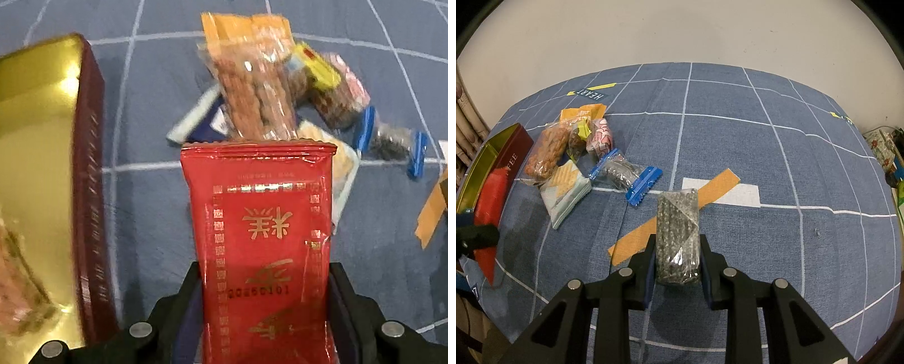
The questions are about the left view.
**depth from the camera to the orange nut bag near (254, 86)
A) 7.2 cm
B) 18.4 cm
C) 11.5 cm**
B)

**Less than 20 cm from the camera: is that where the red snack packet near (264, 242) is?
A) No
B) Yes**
B)

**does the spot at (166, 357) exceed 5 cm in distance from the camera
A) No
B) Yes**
B)

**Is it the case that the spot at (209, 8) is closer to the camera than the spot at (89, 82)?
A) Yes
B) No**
B)

